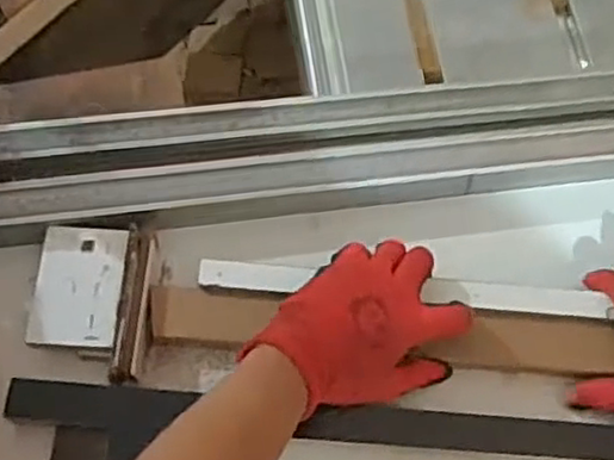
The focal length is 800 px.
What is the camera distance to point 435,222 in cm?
69.7

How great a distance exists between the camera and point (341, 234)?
694 mm

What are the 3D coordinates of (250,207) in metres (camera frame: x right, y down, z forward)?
(-0.047, -0.019, 0.680)

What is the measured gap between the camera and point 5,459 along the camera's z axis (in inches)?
23.41

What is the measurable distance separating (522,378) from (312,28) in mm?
404

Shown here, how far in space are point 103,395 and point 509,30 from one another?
0.522 m

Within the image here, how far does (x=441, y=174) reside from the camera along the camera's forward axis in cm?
69.3

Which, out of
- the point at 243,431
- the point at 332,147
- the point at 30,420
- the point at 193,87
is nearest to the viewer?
the point at 243,431

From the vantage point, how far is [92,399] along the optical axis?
602 mm

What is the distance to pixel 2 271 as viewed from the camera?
0.642 meters

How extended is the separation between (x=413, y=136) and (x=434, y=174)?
0.125 ft

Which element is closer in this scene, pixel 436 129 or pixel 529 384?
pixel 529 384

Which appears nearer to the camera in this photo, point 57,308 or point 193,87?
point 57,308

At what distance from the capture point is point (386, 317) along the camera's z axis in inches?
23.07

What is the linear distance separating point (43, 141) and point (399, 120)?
0.293 m

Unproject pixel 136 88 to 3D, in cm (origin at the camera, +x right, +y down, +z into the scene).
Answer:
(-16.7, -13.9, 79.3)

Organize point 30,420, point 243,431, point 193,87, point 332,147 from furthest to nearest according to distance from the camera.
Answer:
point 193,87 > point 332,147 > point 30,420 > point 243,431

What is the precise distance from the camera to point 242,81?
69.78 inches

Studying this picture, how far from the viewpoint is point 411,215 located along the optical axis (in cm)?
69.7

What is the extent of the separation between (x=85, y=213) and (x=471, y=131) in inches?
13.08

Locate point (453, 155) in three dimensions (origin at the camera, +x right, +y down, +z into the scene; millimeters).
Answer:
(127, -64, 689)

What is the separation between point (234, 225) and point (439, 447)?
0.244m
